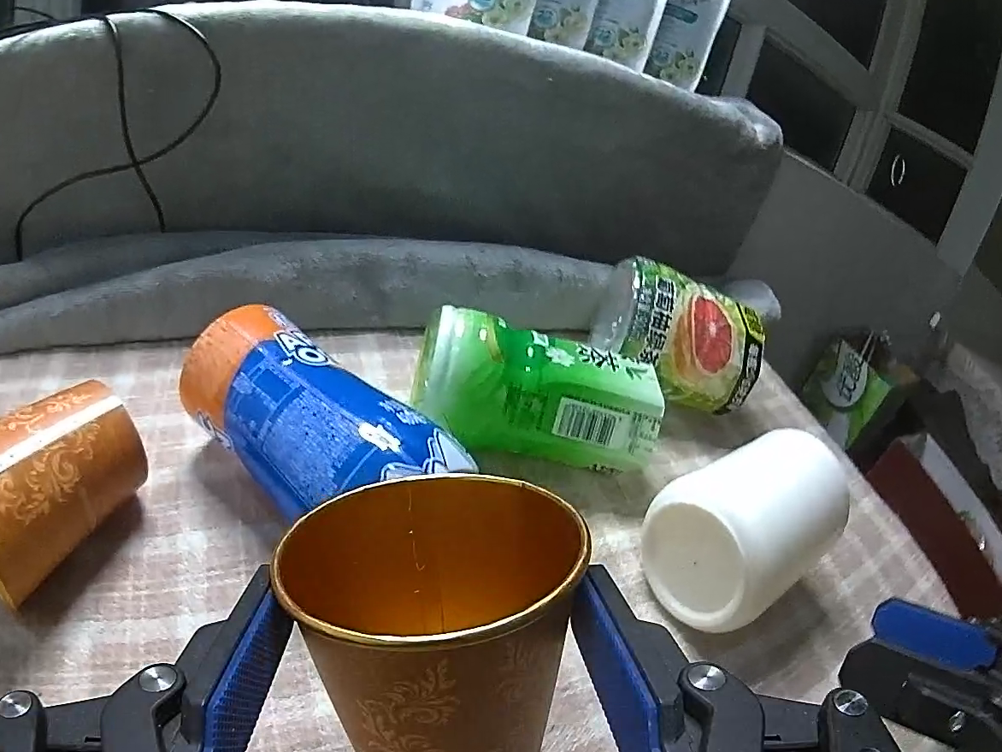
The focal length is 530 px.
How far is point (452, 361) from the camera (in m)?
0.222
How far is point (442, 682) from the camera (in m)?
0.089
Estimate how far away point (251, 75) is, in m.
0.233
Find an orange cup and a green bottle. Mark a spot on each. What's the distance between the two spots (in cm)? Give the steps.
Orange cup: pixel (26, 483), depth ≈ 14.1 cm
Green bottle: pixel (502, 387), depth ≈ 22.6 cm
Offset in the image plane ≈ 17.4 cm
Depth offset = 22.6 - 14.1 = 8.5 cm
Distance = √(offset in the image plane² + depth offset²) = √(17.4² + 8.5²) = 19.4 cm
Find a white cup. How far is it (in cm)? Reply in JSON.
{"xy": [739, 526], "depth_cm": 17.1}
